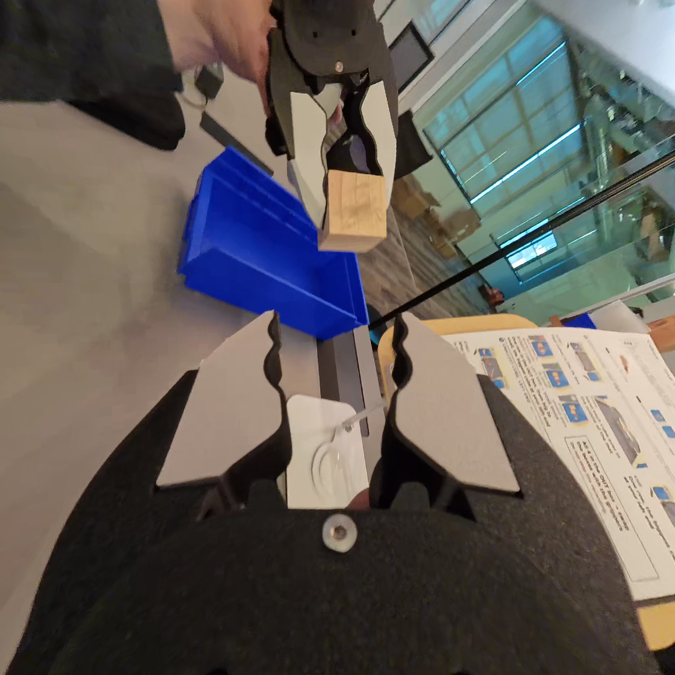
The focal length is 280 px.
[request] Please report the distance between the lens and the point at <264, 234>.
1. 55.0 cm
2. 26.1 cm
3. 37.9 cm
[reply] 1
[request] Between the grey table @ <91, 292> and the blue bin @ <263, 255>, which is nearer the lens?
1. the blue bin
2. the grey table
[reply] 2
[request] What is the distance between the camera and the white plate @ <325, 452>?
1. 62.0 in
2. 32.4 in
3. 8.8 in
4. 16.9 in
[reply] 4
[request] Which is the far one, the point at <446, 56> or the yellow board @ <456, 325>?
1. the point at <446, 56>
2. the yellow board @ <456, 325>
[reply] 1
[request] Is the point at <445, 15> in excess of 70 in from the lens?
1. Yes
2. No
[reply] 1
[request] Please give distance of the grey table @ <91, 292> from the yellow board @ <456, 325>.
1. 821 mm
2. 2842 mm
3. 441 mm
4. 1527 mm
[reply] 3
